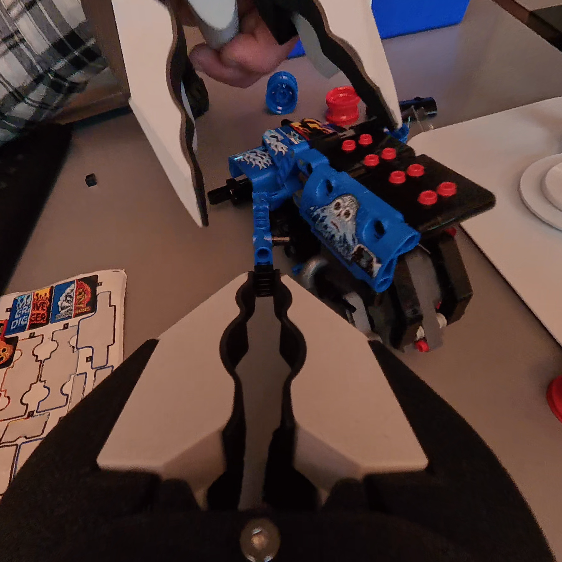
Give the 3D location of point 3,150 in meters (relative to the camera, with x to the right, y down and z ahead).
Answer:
(-0.270, -0.125, 0.323)

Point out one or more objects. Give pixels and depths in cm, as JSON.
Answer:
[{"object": "sticker sheet", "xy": [24, 379], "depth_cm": 19.3}, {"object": "blue wheel", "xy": [281, 92], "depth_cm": 34.2}, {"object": "blue beam", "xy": [262, 230], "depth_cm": 15.5}]

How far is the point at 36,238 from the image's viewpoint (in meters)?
0.273

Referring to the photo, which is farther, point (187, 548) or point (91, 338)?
point (91, 338)

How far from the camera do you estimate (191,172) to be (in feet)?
0.527

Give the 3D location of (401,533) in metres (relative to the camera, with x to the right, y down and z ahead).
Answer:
(0.018, 0.038, 0.048)

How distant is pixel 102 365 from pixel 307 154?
6.50 inches

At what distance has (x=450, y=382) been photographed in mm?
171

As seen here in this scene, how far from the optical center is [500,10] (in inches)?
17.14

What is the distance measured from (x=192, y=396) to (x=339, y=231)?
85 millimetres

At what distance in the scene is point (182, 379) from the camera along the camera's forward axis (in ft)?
0.257

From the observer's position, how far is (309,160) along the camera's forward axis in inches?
5.91

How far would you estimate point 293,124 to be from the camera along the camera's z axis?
0.684ft

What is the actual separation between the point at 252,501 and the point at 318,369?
0.102 meters

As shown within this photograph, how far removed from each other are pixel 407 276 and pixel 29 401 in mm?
214

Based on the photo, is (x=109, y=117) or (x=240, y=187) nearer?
(x=240, y=187)

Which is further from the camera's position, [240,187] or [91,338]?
[240,187]

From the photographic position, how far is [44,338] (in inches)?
8.30
